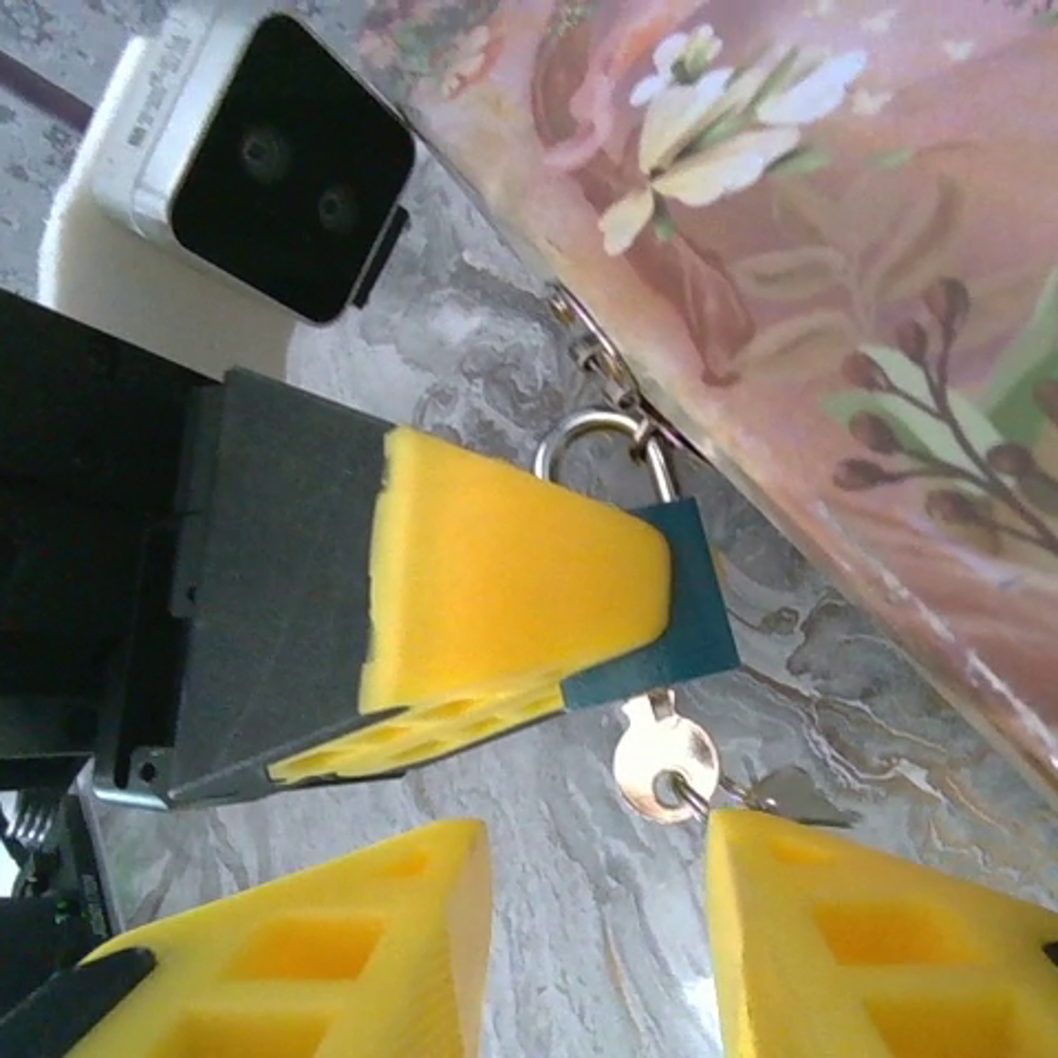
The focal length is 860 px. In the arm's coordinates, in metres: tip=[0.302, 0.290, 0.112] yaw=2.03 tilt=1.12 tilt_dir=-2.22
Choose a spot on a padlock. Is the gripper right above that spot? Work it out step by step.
Padlock: at (691, 620)
Going straight down, the gripper lands at: (955, 903)
Gap right in the image ≈ 0.005 m (measured in the arm's xy plane; from this camera angle, the point appears left of the landing spot)
Gap up in the image ≈ 0.030 m
Image right, in the arm's axes = (cos(yaw), sin(yaw)) = (cos(2.03), sin(2.03)) = (-0.443, 0.896)
Image up, in the arm's axes = (-sin(yaw), cos(yaw)) = (-0.896, -0.443)
Move = gap right × image right + gap up × image up = 0.005 × (-0.443, 0.896) + 0.030 × (-0.896, -0.443) = (-0.029, -0.009) m
New position = tip + move = (0.302, 0.290) + (-0.029, -0.009) = (0.273, 0.281) m
Length of the move = √((-0.029)² + (-0.009)²) = 0.030 m
Lined up (within 0.02 m)? 0.030 ≥ 0.02, so no
